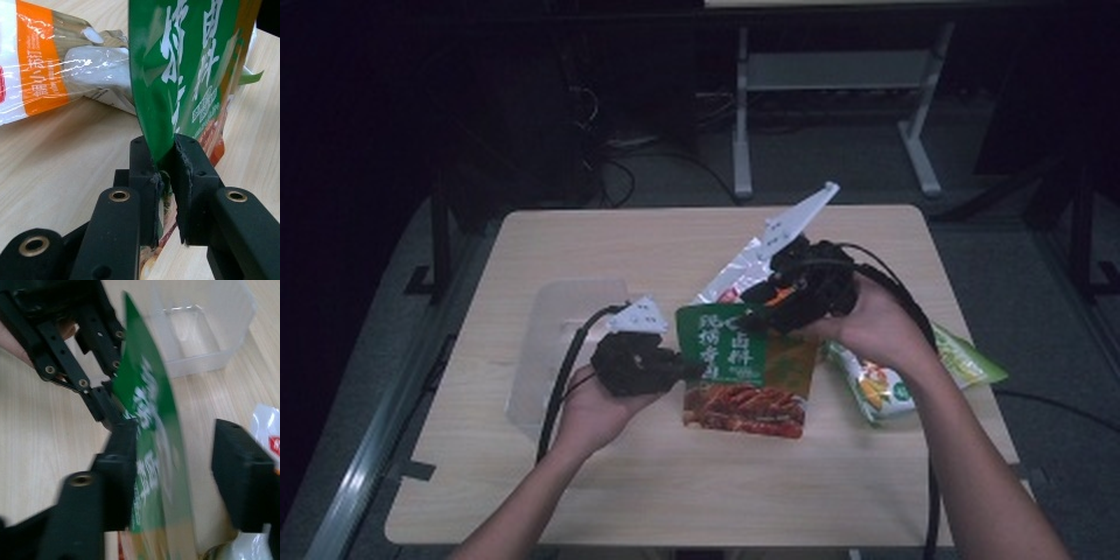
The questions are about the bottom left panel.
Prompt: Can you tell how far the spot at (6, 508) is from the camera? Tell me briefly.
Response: 0.289 meters.

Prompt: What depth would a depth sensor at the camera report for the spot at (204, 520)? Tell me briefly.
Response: Somewhere near 0.274 meters.

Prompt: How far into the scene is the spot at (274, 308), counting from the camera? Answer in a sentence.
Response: That's 0.403 meters.

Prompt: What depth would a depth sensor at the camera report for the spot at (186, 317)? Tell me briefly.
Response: 0.397 meters from the camera.

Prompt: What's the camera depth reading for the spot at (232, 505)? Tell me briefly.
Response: About 0.080 meters from the camera.

